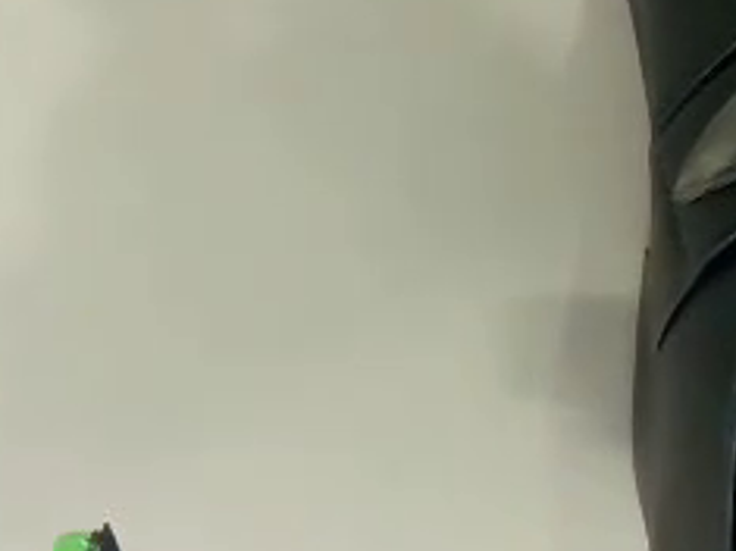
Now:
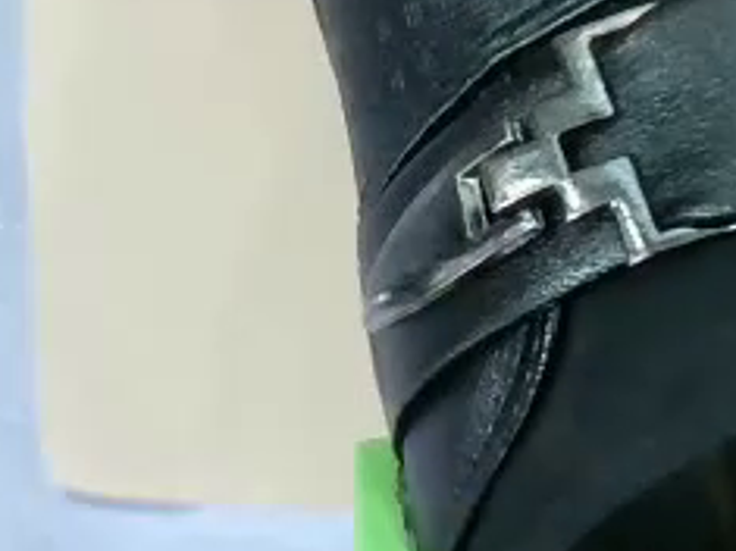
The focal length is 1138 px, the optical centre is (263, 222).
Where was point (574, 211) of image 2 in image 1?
moved
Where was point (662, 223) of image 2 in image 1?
moved
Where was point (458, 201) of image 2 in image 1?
moved
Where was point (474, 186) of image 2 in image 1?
moved
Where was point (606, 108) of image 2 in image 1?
moved
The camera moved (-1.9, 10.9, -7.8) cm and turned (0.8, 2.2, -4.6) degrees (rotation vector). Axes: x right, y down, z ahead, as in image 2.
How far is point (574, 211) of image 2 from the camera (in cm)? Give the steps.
Same point in image 1: it moved, so can't triangulate
Depth: about 10.0 cm
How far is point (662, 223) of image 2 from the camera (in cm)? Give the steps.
Same point in image 1: it moved, so can't triangulate
Depth: about 9.5 cm
